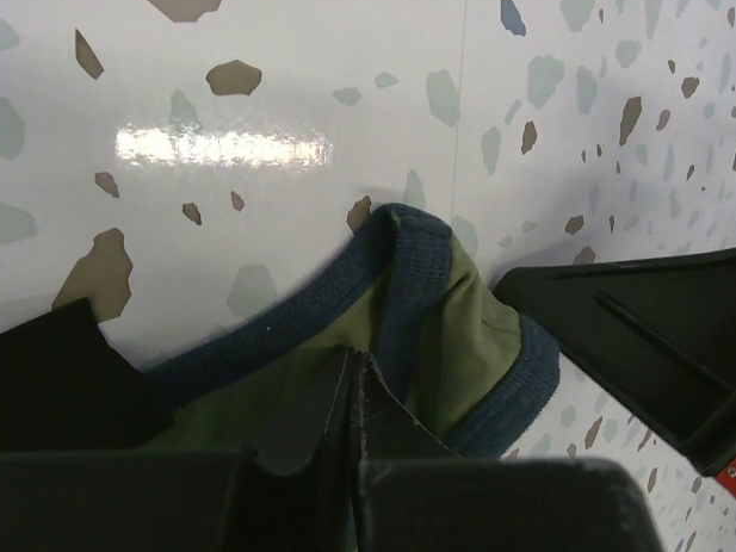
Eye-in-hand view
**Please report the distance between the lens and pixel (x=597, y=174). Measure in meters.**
approximately 0.210 meters

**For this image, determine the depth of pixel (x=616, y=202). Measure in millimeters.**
approximately 224 millimeters

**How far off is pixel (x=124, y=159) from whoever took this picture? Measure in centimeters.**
approximately 10.7 centimeters

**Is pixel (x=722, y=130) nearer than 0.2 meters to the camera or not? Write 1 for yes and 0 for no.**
0

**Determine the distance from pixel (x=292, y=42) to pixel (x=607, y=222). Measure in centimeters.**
approximately 17.4 centimeters

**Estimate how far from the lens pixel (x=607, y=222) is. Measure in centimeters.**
approximately 22.3 centimeters

